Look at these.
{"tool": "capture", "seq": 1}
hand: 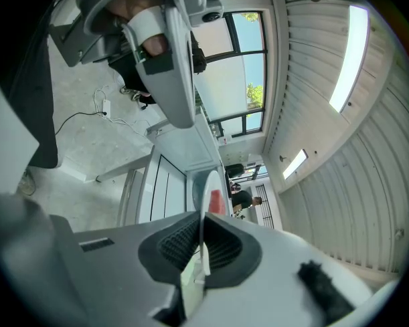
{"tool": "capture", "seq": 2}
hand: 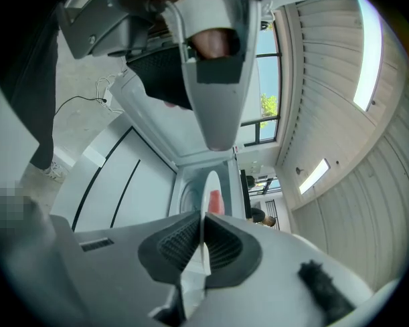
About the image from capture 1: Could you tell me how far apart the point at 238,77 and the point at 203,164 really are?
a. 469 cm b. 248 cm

b.

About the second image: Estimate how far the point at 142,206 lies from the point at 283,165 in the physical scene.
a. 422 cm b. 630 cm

a.

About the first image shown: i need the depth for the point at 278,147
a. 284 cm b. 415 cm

a.

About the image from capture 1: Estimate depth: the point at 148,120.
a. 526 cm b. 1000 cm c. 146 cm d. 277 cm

c.

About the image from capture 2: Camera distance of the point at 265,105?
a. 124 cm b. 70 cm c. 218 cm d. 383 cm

c.

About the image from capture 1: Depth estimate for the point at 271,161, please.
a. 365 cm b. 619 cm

a.

